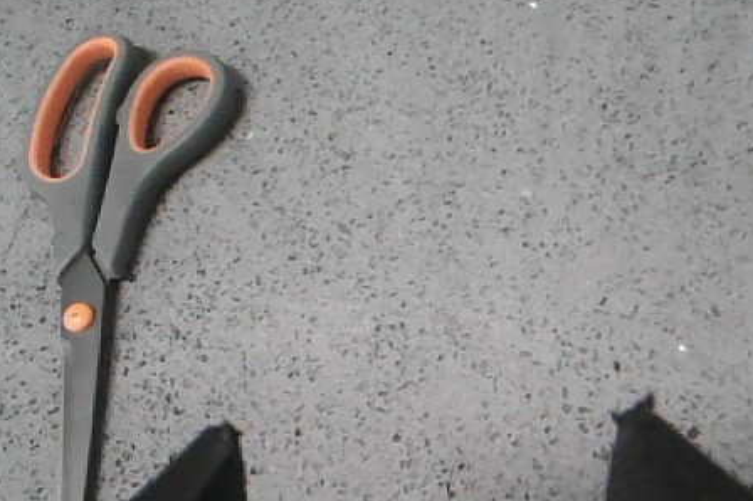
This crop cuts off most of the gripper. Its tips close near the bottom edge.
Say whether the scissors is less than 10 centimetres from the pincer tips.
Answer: Nope
